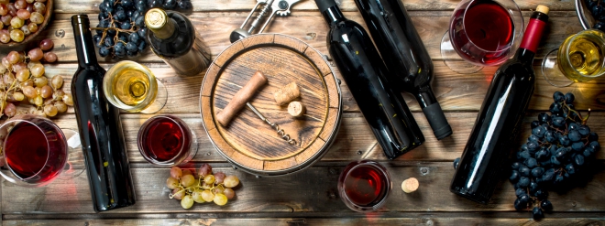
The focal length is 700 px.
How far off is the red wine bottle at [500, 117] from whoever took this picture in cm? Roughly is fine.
100
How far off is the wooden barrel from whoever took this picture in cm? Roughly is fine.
97
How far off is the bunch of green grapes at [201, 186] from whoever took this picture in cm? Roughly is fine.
107
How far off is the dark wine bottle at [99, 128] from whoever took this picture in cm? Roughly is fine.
102
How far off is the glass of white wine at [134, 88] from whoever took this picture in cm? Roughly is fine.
104
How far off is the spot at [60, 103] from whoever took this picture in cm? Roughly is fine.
108
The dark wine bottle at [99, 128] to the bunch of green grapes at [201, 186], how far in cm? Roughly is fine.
18
